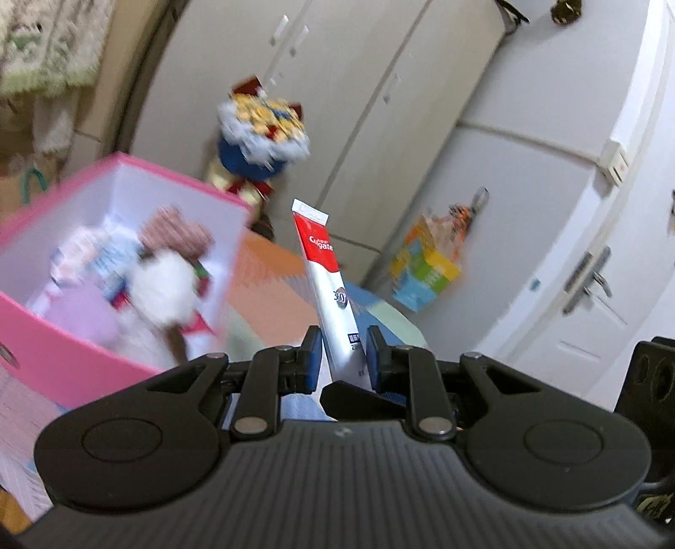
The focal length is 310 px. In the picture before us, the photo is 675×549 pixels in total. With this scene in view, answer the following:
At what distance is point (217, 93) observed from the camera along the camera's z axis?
32.63 inches

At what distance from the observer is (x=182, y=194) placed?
0.371 metres

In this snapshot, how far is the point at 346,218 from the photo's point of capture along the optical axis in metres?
1.203

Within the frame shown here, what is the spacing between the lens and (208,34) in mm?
712

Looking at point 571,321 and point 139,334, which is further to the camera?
point 571,321

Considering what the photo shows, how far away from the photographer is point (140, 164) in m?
0.340

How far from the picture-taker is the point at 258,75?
83.6 cm

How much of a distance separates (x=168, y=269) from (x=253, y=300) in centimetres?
16.4

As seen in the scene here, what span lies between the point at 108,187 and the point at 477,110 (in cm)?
122.2

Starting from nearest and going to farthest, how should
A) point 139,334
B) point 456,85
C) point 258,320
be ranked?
point 139,334 → point 258,320 → point 456,85

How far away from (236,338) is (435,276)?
25.70 inches

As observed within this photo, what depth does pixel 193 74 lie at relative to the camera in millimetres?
770

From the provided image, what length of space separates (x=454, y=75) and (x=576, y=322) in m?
0.962

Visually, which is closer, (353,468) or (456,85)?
(353,468)

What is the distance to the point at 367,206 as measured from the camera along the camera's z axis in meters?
1.198

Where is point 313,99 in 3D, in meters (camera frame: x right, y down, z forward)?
(-0.089, -0.522, 0.927)

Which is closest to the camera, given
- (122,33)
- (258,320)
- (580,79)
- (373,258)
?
(258,320)

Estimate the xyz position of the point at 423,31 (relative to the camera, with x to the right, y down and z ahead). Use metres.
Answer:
(0.292, -0.808, 0.868)

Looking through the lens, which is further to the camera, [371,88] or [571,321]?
[371,88]

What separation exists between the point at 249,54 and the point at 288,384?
3.272 feet

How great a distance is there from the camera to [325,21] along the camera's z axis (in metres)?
0.787

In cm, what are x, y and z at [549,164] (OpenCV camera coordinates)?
(57.1, -26.2, 69.5)

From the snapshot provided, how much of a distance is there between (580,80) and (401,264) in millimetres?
846
